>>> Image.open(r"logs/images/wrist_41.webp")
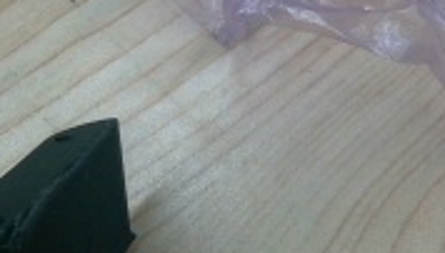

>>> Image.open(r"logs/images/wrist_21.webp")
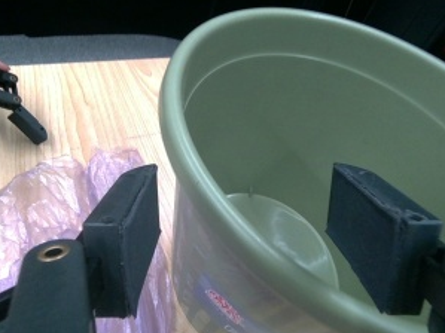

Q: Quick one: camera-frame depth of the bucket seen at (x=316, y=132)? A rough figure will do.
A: approx. 0.25 meters
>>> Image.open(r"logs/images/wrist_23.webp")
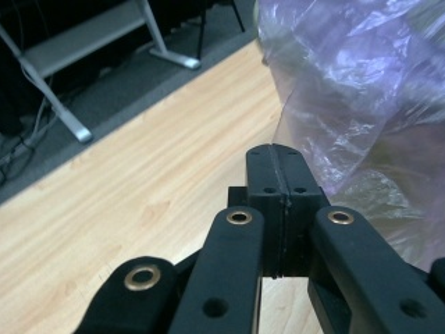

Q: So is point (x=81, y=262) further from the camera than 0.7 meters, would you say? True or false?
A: false
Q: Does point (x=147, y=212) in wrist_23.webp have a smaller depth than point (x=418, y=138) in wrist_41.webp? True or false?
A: false
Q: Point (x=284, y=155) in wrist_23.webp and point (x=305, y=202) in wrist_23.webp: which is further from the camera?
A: point (x=284, y=155) in wrist_23.webp
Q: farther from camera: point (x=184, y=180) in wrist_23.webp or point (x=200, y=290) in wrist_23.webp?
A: point (x=184, y=180) in wrist_23.webp
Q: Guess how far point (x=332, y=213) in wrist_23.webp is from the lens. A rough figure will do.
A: approx. 0.08 meters
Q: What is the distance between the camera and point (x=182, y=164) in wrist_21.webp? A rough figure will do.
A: approx. 0.11 meters
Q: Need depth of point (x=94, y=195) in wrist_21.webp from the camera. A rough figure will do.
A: approx. 0.32 meters
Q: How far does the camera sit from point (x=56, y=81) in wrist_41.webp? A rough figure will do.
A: approx. 0.12 meters
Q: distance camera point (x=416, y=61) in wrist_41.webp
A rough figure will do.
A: approx. 0.12 meters
